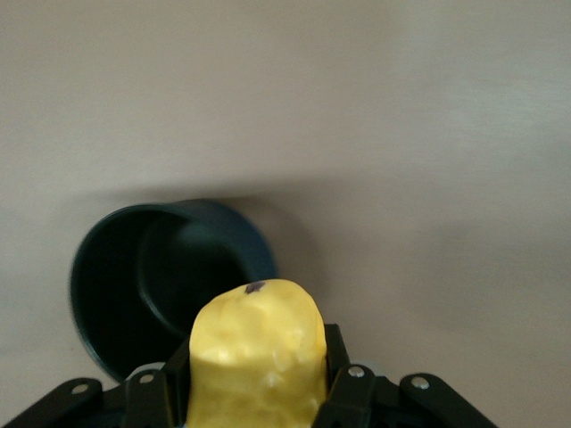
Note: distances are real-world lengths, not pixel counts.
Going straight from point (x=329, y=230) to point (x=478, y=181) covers 13.2cm.
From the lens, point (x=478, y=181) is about 28.7cm away.
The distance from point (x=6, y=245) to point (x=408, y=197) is 44.5cm.
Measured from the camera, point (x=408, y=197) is 30.0cm away.
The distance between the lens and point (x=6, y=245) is 39.7cm.
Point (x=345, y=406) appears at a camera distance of 9.1cm.
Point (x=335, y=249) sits 32.1cm from the camera.
